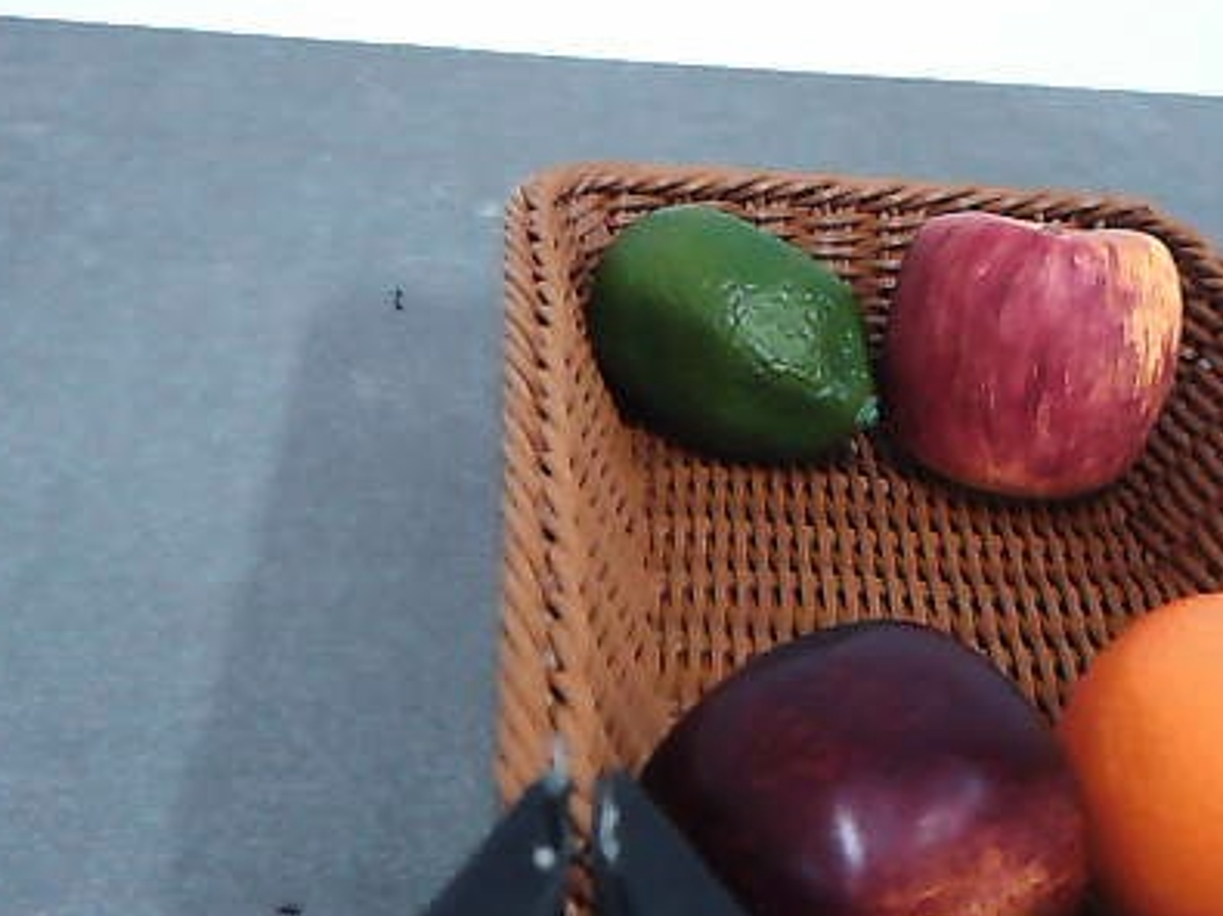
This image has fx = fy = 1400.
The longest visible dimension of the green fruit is 8.2cm.
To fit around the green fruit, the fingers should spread 5.7cm.
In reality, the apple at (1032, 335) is 6.7cm wide.
